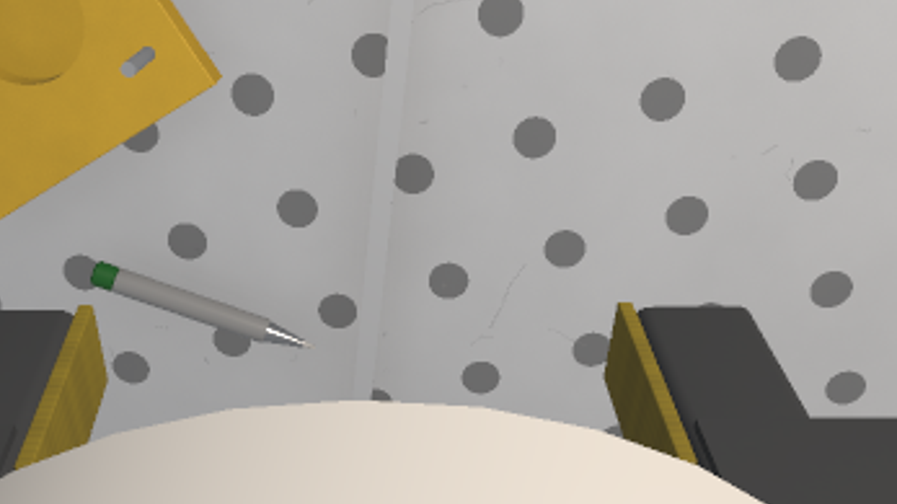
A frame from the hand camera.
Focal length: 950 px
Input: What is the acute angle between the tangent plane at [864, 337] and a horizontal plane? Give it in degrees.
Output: 0
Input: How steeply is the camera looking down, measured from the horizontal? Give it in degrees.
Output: 66
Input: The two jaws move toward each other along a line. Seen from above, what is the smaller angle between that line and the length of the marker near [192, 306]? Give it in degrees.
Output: 20
